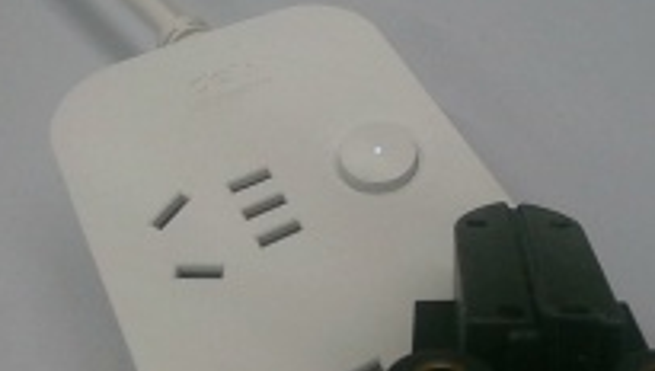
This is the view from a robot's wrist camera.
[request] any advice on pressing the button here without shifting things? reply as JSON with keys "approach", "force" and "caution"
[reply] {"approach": "close the gripper and push straight down on the middle of the button", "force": "light, stop once it clicks", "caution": "keep the fingertips clear of the open slots and don't drag the unit sideways"}
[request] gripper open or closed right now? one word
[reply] Closed
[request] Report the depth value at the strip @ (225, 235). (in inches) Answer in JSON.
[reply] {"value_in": 4.7}
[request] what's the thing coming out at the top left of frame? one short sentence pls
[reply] It's a white cable.
